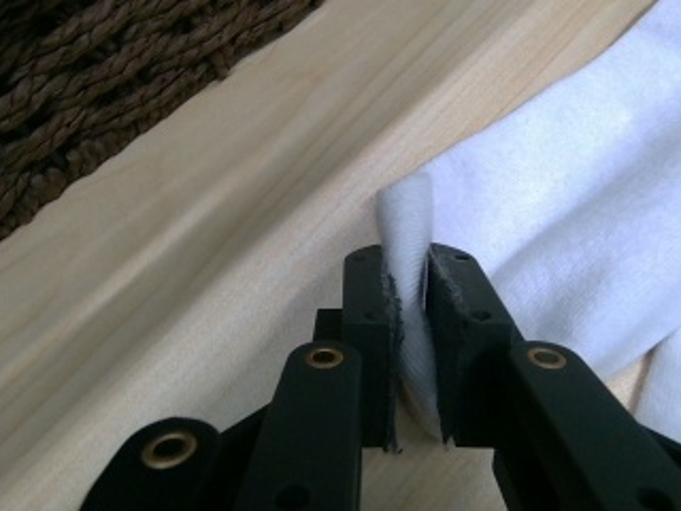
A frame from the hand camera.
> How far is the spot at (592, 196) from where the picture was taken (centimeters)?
12.3
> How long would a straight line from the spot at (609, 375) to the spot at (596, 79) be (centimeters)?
9.2
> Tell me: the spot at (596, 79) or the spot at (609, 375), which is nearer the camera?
spot at (609, 375)
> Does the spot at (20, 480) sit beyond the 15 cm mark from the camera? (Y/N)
N
